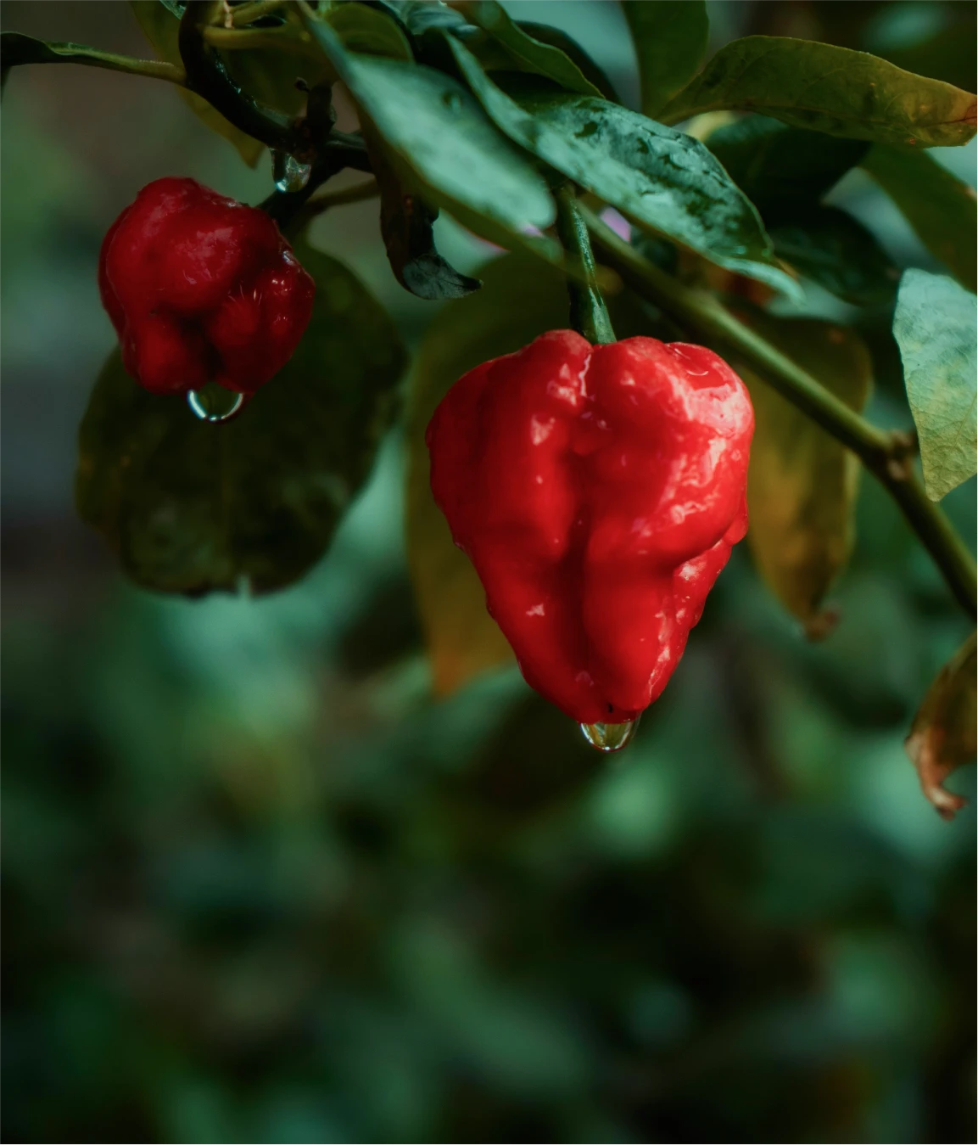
depth reading for the large red pepper near [596, 505]:
211 mm
the pepper stem near [587, 268] distance from viewpoint:
206 mm
measured depth of the spot at pixel [565, 423]:
207 mm
the spot at pixel [177, 424] depth:
271 mm
sensor-to-spot at pixel [437, 285] distance:
194 mm
true distance the spot at pixel [177, 424] to the large red pepper near [596, 505]:
87 mm
the spot at pixel [437, 285] / the pepper stem near [587, 268] distance:
21 mm
distance from camera to the spot at pixel [446, 437]:
215 mm
